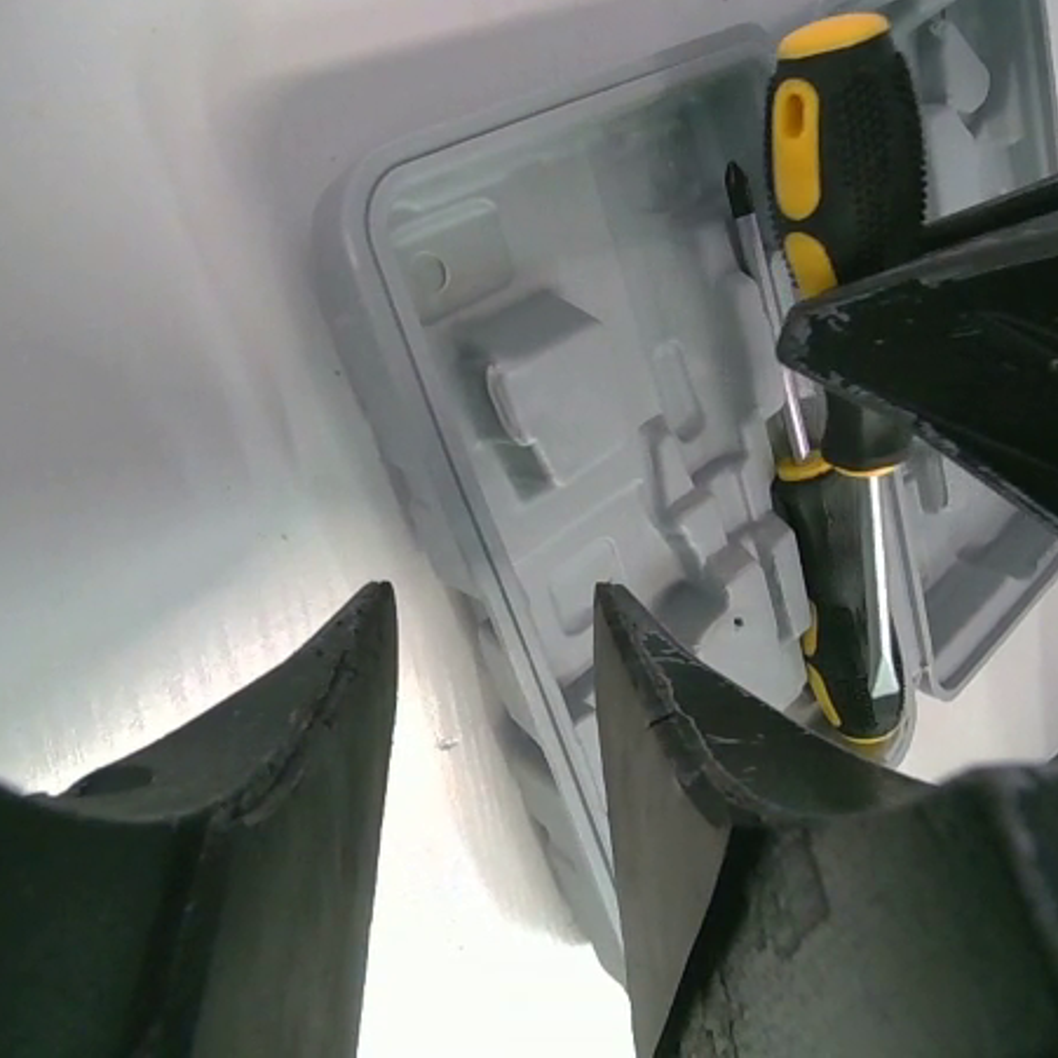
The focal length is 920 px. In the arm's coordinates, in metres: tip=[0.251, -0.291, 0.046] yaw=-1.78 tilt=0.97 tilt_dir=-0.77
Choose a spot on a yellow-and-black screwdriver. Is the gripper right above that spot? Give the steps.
Yellow-and-black screwdriver: pixel (845, 167)
Spot straight below the gripper: (378, 577)
Error right in the image ≈ 0.053 m
Error up in the image ≈ 0.073 m
Image right, in the arm's axes = (cos(yaw), sin(yaw)) = (cos(-1.78), sin(-1.78)) = (-0.208, -0.978)
Image up, in the arm's axes = (-sin(yaw), cos(yaw)) = (0.978, -0.208)
Move = error right × image right + error up × image up = 0.053 × (-0.208, -0.978) + 0.073 × (0.978, -0.208) = (0.060, -0.067) m
Target = tip + move = (0.251, -0.291) + (0.060, -0.067) = (0.311, -0.358) m
Distance to move = √(0.060² + (-0.067)²) = 0.090 m
Lined up (within 0.02 m)? 0.090 ≥ 0.02, so no
